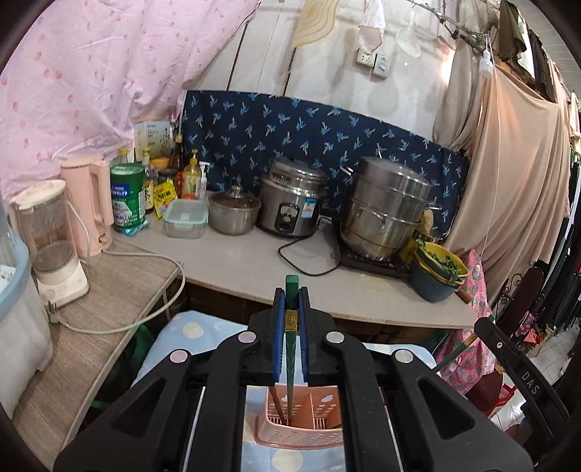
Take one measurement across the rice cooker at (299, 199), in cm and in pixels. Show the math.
True size ≈ 22.5 cm
Opposite edges: (260, 191), (321, 204)
Apparent size = sqrt((321 - 260)^2 + (204 - 191)^2) = 62 px
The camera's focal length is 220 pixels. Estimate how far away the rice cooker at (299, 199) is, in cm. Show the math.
Distance = focal length * true size / apparent size = 220 * 22.5 / 62 = 79.8 cm
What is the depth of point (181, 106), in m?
0.849
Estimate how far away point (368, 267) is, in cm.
71.9
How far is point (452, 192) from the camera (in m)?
0.865
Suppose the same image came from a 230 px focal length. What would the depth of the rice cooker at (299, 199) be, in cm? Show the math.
Distance = focal length * true size / apparent size = 230 * 22.5 / 62 = 83.5 cm
